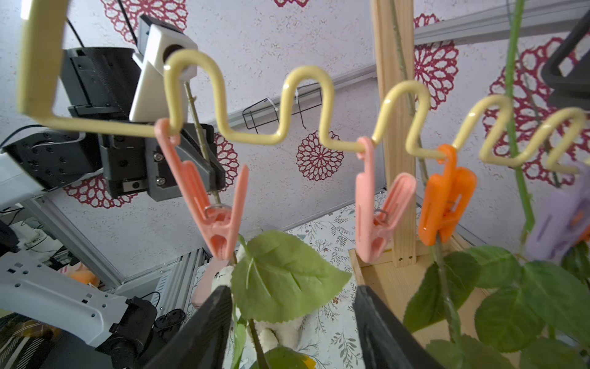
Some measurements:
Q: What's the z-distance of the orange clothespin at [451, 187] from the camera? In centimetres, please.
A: The orange clothespin at [451, 187] lies at roughly 12.2 cm from the camera.
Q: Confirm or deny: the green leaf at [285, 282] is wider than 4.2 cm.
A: Yes
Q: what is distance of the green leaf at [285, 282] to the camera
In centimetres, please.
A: Relative to the camera, the green leaf at [285, 282] sits at a depth of 15.2 cm.
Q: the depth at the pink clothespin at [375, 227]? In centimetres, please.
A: Relative to the camera, the pink clothespin at [375, 227] sits at a depth of 12.3 cm.
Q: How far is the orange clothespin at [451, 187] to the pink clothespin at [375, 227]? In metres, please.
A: The estimated distance from the pink clothespin at [375, 227] to the orange clothespin at [451, 187] is 0.050 m.
